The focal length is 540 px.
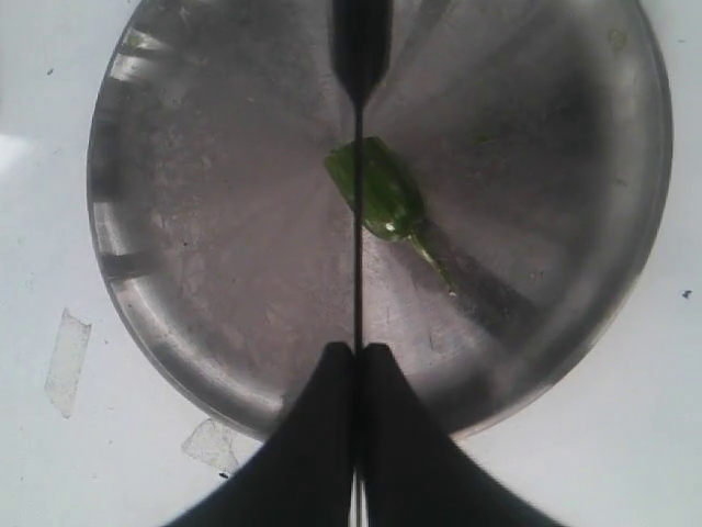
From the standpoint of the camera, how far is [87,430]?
0.895ft

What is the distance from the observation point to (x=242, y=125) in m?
0.27

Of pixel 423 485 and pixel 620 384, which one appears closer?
pixel 423 485

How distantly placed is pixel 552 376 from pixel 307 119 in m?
0.15

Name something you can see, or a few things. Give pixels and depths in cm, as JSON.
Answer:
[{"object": "pepper", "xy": [378, 199], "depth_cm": 22.0}]

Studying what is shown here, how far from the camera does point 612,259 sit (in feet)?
0.68

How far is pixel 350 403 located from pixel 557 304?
0.469 ft

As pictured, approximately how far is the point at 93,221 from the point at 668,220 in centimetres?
25.4

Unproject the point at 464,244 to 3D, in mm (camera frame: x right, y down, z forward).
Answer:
(48, 2, 224)

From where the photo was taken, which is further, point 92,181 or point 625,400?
point 92,181

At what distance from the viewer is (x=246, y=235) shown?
259 millimetres

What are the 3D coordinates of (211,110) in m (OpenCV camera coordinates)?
(-0.070, -0.065, 0.273)

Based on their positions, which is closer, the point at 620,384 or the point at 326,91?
the point at 620,384

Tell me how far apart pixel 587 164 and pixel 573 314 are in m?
0.06

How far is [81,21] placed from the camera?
30.6 cm

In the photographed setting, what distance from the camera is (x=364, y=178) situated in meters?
0.22

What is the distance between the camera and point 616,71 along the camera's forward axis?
0.695 feet

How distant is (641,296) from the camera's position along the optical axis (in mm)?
203
